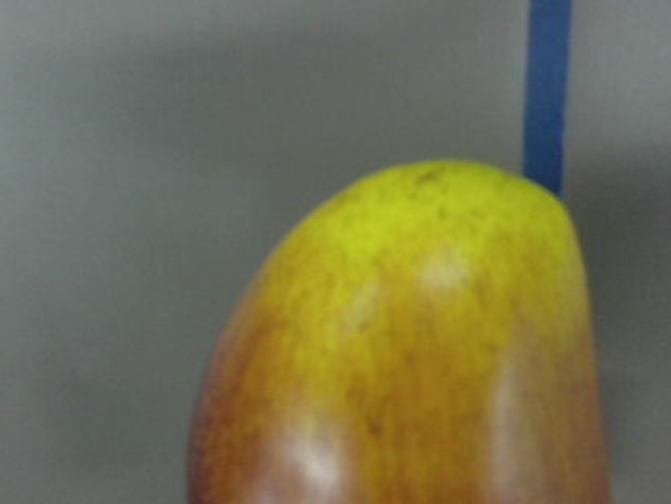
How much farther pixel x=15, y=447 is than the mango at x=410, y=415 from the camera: 85 millimetres.
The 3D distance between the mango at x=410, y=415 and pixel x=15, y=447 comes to 130 millimetres.
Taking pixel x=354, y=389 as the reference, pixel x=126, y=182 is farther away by 70 millimetres.
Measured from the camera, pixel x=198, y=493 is 118 millimetres away.
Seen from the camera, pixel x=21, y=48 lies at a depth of 174 millimetres.
